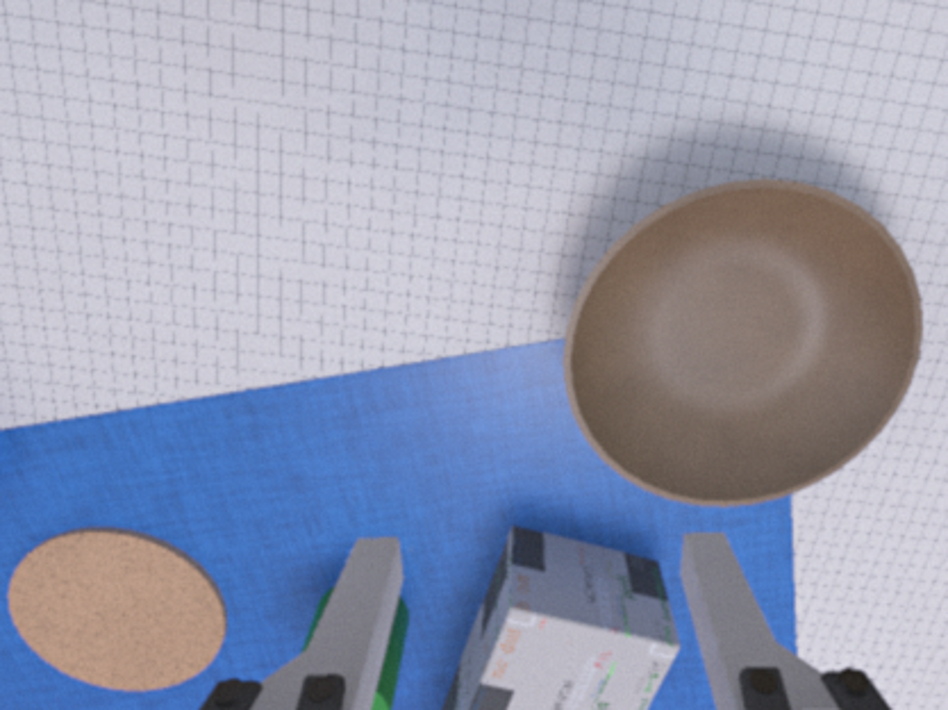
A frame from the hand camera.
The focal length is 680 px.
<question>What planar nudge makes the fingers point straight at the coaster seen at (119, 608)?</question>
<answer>left: 20.6 centimeters; down: 15.3 centimeters</answer>
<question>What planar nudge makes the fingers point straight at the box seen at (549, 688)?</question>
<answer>right: 0.3 centimeters; down: 15.6 centimeters</answer>
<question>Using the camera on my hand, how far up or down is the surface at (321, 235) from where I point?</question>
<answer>up: 3.4 centimeters</answer>
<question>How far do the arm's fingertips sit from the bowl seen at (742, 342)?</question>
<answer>16.8 centimeters</answer>
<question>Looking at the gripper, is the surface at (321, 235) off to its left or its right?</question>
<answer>left</answer>
